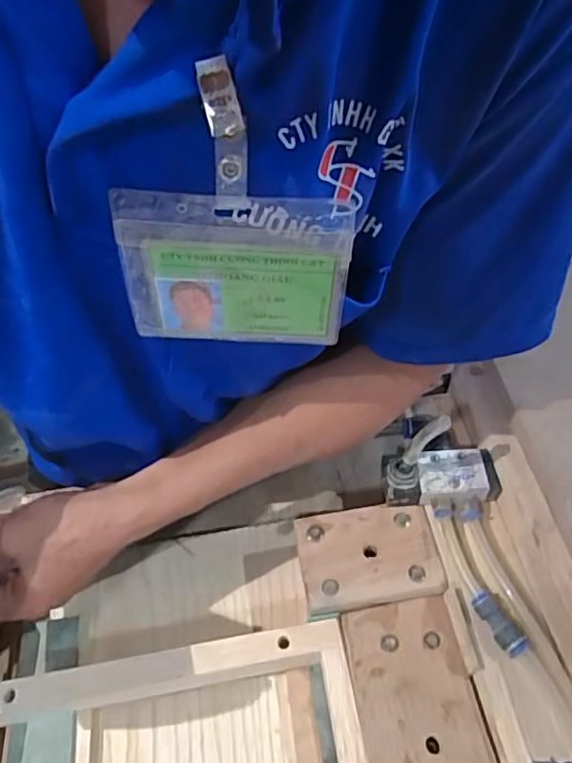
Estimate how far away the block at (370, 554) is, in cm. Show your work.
Edges: (301, 570), (434, 543)
True size ~ 10.1 cm
Size in the image = sqrt((434 - 301)**2 + (570 - 543)**2) = 136 px
Focal length ~ 580 px
Depth = focal length * true size / size in the image = 580 * 10.1 / 136 = 43.1 cm
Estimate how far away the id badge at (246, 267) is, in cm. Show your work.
Edges: (120, 263), (348, 274)
True size ~ 10.5 cm
Size in the image = sqrt((348 - 120)**2 + (274 - 263)**2) = 228 px
Depth = focal length * true size / size in the image = 580 * 10.5 / 228 = 26.7 cm
